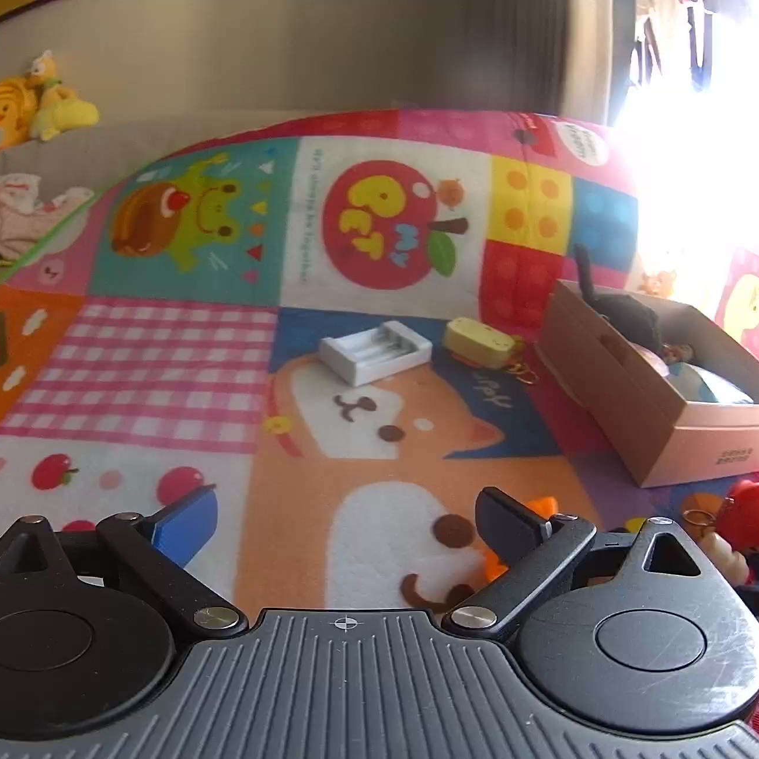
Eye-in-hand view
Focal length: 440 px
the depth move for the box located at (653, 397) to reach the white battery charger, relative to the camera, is farther
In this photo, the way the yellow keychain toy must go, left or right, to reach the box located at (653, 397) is right.
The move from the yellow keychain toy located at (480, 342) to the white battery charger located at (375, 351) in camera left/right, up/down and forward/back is 81 mm left, 6 mm down and 15 mm forward.
